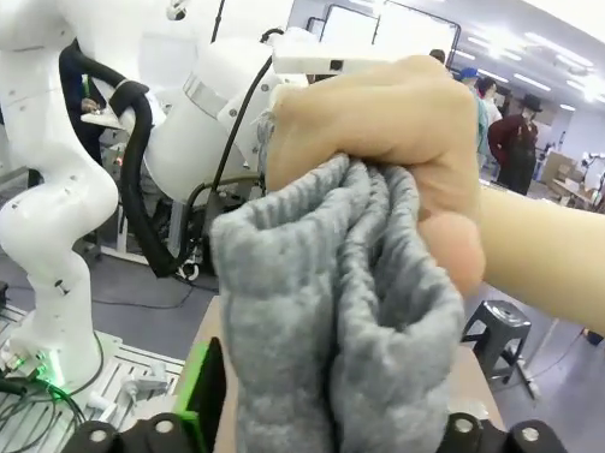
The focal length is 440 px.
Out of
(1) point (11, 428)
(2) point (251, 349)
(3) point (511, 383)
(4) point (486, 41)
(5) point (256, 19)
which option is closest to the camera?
(2) point (251, 349)

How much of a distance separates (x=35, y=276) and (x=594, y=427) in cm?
268.1

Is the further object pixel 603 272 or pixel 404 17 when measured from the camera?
pixel 404 17

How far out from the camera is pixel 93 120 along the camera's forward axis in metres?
2.246

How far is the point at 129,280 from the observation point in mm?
2367

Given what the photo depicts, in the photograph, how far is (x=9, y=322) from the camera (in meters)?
0.787

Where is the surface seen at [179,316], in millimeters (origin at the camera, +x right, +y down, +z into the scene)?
(-650, 472, 2208)

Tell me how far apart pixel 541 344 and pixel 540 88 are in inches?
158.07

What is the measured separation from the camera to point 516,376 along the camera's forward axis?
2252 mm

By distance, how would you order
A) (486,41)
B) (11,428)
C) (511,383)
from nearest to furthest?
(11,428)
(511,383)
(486,41)

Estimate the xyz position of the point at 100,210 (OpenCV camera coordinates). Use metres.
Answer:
(-0.333, -0.027, 0.666)

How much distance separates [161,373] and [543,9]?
4.032 m

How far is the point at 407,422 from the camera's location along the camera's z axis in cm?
6.5

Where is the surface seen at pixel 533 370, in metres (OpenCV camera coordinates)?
(1.424, 0.887, 2.328)

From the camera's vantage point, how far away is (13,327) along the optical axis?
778 millimetres

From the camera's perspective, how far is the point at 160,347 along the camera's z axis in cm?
194.5

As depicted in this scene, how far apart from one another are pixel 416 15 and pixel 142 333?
3950 mm

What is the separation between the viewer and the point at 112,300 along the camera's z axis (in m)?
2.159

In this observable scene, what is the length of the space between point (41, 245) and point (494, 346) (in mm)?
2128

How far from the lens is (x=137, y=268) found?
8.224ft

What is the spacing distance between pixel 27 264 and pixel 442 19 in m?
4.510

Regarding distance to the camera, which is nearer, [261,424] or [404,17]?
[261,424]
